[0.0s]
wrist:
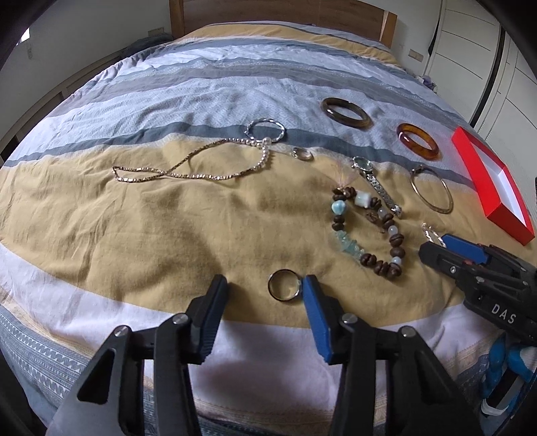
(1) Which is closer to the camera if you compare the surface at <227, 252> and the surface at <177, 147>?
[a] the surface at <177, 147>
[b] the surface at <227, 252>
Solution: [b]
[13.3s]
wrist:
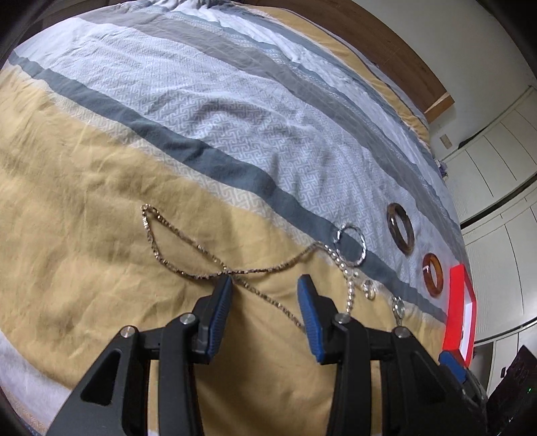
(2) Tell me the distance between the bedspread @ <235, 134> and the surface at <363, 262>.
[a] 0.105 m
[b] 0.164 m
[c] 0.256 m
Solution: [b]
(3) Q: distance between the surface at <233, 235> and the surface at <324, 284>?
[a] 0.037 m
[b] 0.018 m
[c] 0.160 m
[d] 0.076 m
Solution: [d]
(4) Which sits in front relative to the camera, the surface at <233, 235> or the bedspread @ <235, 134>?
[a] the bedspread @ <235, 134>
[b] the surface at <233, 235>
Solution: [b]
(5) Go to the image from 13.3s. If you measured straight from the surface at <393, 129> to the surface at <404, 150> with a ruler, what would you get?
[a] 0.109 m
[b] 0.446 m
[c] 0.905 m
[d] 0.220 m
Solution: [a]
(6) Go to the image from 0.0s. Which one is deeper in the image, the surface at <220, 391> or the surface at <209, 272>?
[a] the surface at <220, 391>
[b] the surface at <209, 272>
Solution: [b]
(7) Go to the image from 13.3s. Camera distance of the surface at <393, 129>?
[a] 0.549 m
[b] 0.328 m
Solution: [a]
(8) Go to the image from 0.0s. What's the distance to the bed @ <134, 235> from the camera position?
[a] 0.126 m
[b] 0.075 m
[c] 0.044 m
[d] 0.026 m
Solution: [a]
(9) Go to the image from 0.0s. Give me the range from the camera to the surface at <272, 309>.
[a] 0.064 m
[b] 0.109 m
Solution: [b]
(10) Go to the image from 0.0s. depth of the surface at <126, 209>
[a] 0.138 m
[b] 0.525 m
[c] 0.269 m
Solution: [a]
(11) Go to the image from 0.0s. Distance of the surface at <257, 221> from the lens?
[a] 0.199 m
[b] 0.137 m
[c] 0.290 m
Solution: [b]
